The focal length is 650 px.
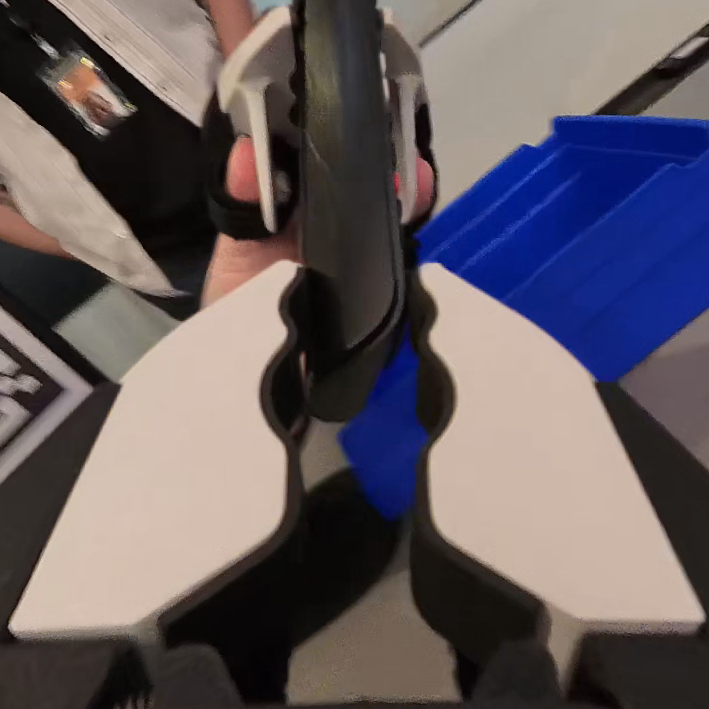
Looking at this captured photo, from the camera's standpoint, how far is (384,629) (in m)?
0.393

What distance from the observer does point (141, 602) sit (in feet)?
0.223

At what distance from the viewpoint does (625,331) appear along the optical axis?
1.295ft

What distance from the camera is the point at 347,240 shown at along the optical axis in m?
0.126

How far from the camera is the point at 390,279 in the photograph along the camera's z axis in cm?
12.3

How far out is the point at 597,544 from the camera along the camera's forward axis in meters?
0.072

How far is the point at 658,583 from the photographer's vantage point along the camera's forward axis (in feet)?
0.225
